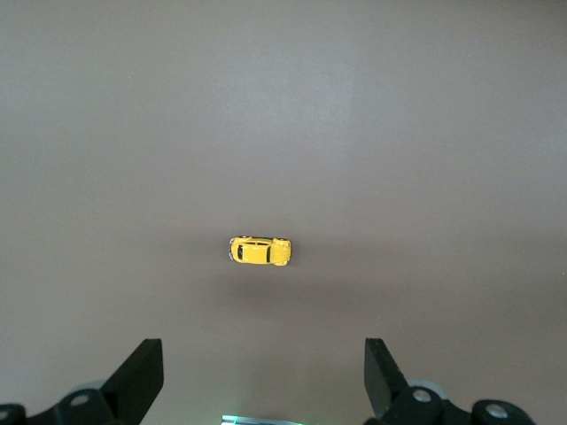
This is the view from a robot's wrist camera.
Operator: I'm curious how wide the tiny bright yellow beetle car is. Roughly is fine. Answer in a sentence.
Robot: Side to side, the width of the tiny bright yellow beetle car is about 0.05 meters.
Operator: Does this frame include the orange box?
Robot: no
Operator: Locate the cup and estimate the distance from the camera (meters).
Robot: I don't see the cup anywhere in the frame.
